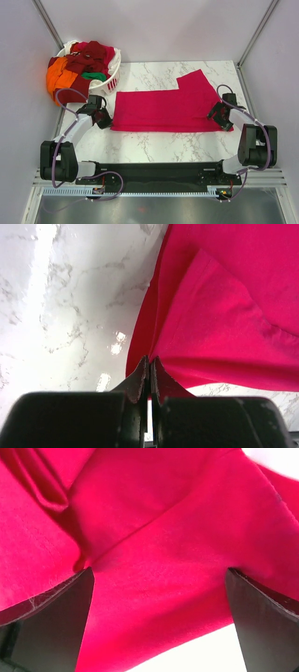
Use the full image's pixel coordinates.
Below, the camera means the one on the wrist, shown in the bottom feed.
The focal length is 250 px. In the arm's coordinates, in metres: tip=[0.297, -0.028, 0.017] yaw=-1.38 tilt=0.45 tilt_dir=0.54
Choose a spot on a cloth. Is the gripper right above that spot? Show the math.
Cloth: at (151, 515)
Spot straight below the gripper: (159, 575)
Offset right in the picture ≈ -0.005 m
Offset up in the picture ≈ 0.038 m
Picture right, in the arm's axes = (cos(yaw), sin(yaw)) = (cos(-1.38), sin(-1.38)) = (0.190, -0.982)
Picture up, in the arm's axes = (-sin(yaw), cos(yaw)) = (0.982, 0.190)
Move = offset right × picture right + offset up × picture up = -0.005 × (0.190, -0.982) + 0.038 × (0.982, 0.190) = (0.036, 0.012) m
Target = tip + move = (0.297, -0.028) + (0.036, 0.012) = (0.333, -0.016) m
Distance to move = √(0.036² + 0.012²) = 0.038 m
Lined up (within 0.02 m)? 0.038 ≥ 0.02, so no
